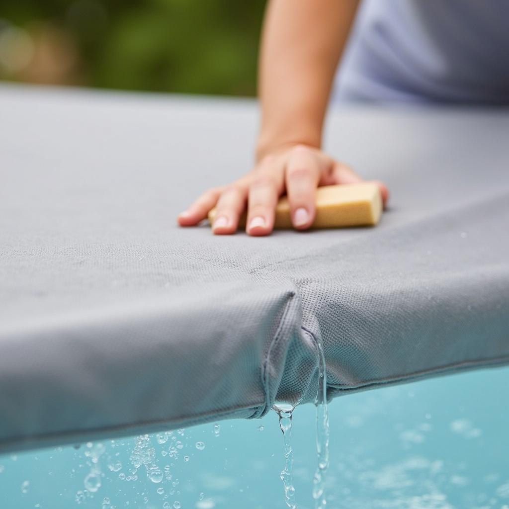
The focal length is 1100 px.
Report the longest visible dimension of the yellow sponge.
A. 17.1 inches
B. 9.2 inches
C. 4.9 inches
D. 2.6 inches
C
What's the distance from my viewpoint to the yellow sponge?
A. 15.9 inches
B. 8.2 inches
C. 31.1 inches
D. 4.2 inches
C
